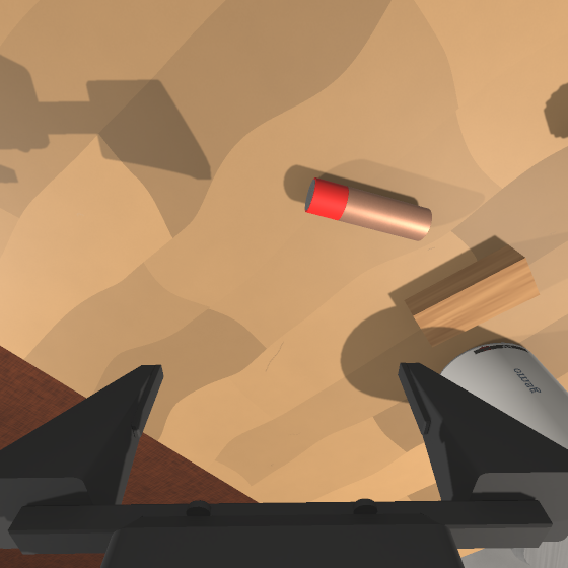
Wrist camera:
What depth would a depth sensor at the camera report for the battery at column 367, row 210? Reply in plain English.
The depth is 19.0 centimeters.
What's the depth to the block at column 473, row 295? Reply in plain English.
Approximately 21.8 centimeters.
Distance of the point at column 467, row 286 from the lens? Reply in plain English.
21.6 centimeters, roughly.
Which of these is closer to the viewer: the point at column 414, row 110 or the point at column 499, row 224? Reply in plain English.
The closer one is the point at column 414, row 110.
